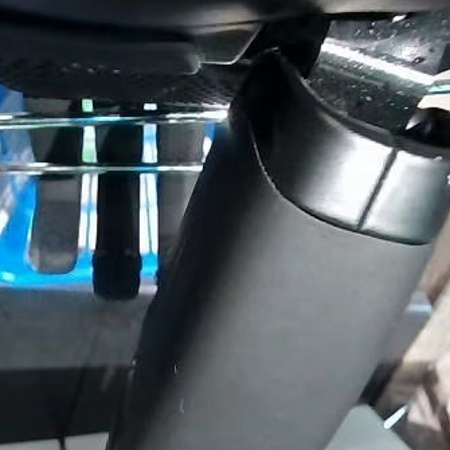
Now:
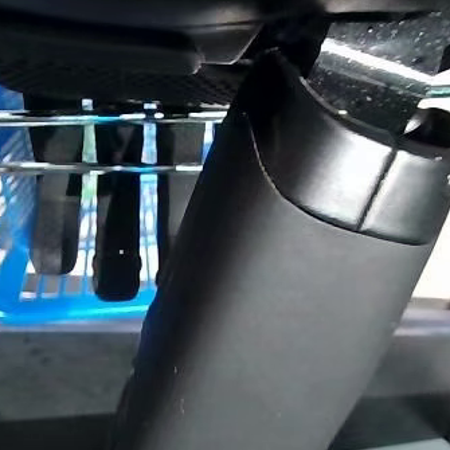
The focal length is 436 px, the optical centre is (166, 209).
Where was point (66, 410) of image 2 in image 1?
[23, 363]
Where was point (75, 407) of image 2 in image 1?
[32, 360]
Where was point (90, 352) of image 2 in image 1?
[48, 309]
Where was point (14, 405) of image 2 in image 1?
out of view
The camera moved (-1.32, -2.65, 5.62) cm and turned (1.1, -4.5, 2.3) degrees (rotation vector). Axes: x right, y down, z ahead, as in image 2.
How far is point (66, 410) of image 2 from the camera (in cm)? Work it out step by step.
Match in image 1: (23, 363)
Lens distortion: small
With the camera's turn undone = (23, 363) rotated by (-1.1, 4.5, -2.3) degrees = (65, 374)
Disparity in y = 374 - 410 = -36 px
Pixels from centre = 374 - 209 = 165 px
Depth = (focal length · move down - pixels from centre · move ahead) / disparity = (436 · (-2.65) - 165 · 5.62) / (-36) = (-1155.4 - 927.3) / (-36) = -2082.7 / (-36) = 57.9 cm
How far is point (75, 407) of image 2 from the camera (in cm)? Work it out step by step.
Match in image 1: (32, 360)
Lens distortion: small
With the camera's turn undone = (32, 360) rotated by (-1.1, 4.5, -2.3) degrees = (74, 371)
Disparity in y = 371 - 407 = -36 px
Pixels from centre = 371 - 209 = 162 px
Depth = (focal length · move down - pixels from centre · move ahead) / disparity = (436 · (-2.65) - 162 · 5.62) / (-36) = (-1155.4 - 910.44) / (-36) = -2065.84 / (-36) = 57.4 cm
